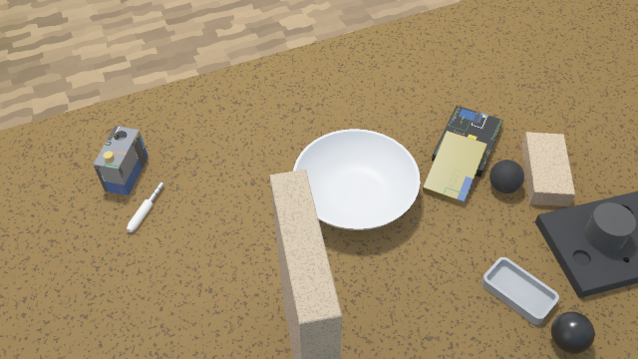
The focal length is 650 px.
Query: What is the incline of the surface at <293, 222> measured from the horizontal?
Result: 0°.
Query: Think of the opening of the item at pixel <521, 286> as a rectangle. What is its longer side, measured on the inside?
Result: 0.065 metres.
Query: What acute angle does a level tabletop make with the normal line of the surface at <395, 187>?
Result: 55°.
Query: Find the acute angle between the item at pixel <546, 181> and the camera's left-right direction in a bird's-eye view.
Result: 85°.
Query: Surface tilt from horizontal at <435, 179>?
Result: 14°.
